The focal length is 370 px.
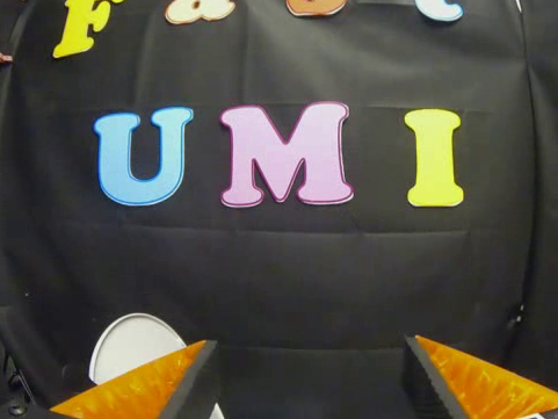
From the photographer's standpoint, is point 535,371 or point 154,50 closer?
point 535,371

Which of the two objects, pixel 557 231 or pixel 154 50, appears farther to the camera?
pixel 154 50

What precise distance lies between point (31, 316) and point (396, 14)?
1711mm

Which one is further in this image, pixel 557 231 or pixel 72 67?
pixel 72 67

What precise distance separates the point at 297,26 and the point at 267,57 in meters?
0.151

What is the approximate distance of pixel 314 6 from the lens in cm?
98.6

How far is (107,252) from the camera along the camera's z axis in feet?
3.498

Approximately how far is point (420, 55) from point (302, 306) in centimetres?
89.2

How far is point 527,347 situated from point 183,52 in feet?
4.831

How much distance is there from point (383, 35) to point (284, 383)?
48.63 inches

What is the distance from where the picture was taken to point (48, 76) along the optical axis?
1081mm

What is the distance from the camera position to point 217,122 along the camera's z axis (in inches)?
40.44

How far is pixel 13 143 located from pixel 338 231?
118.9 cm

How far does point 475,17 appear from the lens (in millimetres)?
880

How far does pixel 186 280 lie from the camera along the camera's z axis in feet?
3.424

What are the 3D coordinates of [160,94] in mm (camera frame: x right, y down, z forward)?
(-367, -389, 1044)

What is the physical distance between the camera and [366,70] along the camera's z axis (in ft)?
3.180

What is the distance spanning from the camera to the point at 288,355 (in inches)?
40.15

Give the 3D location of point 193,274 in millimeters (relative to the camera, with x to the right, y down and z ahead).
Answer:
(-248, 215, 1041)

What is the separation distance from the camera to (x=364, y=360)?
991 millimetres

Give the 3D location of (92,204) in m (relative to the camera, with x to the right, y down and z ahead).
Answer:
(-0.588, -0.005, 1.069)
